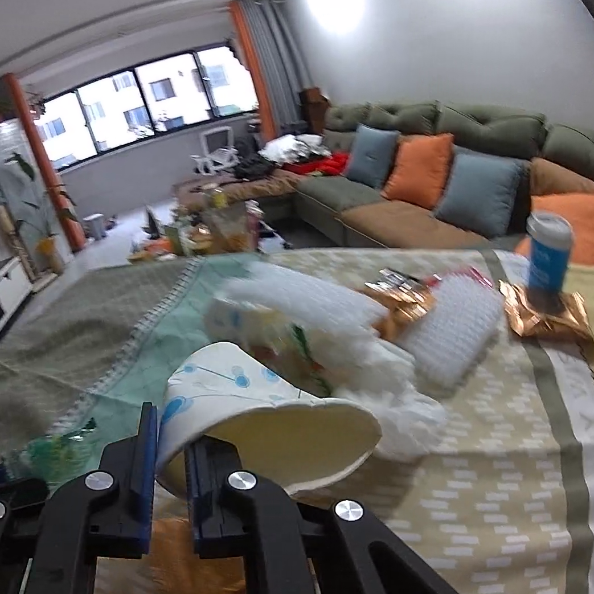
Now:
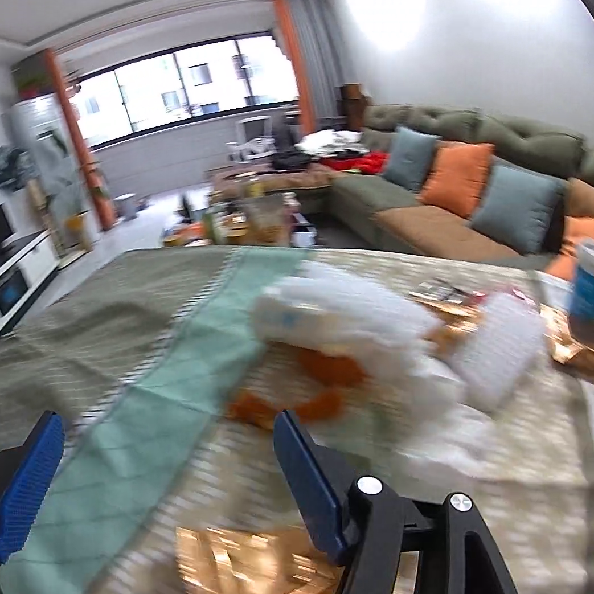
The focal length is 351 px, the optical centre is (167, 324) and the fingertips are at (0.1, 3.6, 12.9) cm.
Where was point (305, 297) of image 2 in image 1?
[250, 297]
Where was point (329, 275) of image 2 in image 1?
[274, 275]
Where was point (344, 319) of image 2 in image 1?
[288, 314]
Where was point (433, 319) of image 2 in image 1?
[381, 307]
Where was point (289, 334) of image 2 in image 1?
[239, 334]
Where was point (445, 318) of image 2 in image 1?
[395, 305]
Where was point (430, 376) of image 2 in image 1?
[379, 362]
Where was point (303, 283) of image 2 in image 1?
[248, 285]
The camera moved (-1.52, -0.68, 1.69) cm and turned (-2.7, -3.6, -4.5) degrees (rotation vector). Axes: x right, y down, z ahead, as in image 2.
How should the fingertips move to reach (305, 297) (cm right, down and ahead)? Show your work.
Match in image 1: (250, 297)
Lens distortion: too large to triangulate
Estimated depth ≈ 22.1 cm
Right of the camera ≈ 9.2 cm
Down from the camera ≈ -1.8 cm
Offset = (right, down, depth) - fingertips = (9.2, -1.8, 22.1) - (0.1, 3.6, 12.9) = (9.1, -5.4, 9.2) cm
Is that point where the fingertips would close? no
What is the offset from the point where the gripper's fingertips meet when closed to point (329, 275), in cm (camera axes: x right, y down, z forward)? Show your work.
Match in image 1: (274, 275)
Lens distortion: too large to triangulate
Estimated depth ≈ 22.4 cm
Right of the camera ≈ 11.3 cm
Down from the camera ≈ -3.4 cm
Offset = (right, down, depth) - fingertips = (11.3, -3.4, 22.4) - (0.1, 3.6, 12.9) = (11.2, -7.0, 9.5) cm
Is that point where the fingertips would close? no
